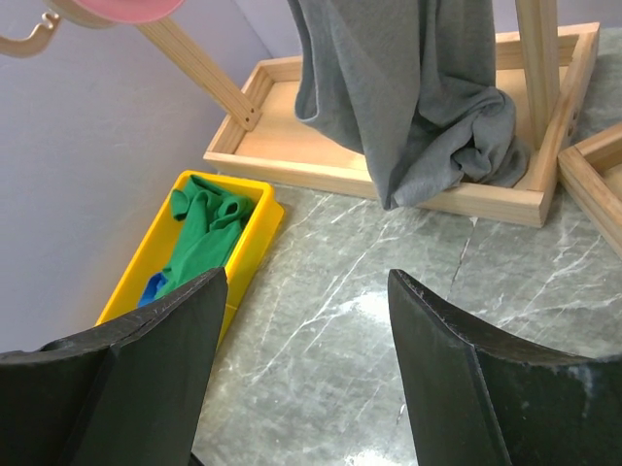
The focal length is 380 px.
<question>Find the distance between the surface at column 510, row 117 and the camera. Measure in inches.</question>
<answer>Close to 16.0 inches.</answer>
<question>What's the length of the vector from the surface at column 364, row 123 to the surface at column 74, row 28 in inches?</question>
<answer>Around 20.1 inches, point to point.</answer>
<question>How far is the surface at column 520, row 325 to the surface at column 510, row 117 in inches?</question>
<answer>Just about 8.6 inches.</answer>
<question>quick q: the surface at column 416, row 58 farther from cam than the surface at column 74, row 28? True or false?</question>
<answer>False.</answer>
<question>Pick the farther one: the surface at column 96, row 49 or the surface at column 520, row 325.</question>
<answer>The surface at column 96, row 49 lies farther out.</answer>
<question>The surface at column 364, row 123 is how far from the camera in inches?</question>
<answer>Maybe 13.6 inches.</answer>
<question>What's the range from the camera to the surface at column 554, row 286 in inches?</question>
<answer>Depth: 14.8 inches.</answer>
<question>In three-dimensional space, how far apart are the surface at column 96, row 49 and the surface at column 554, row 286 in inches?</question>
<answer>Around 28.1 inches, point to point.</answer>
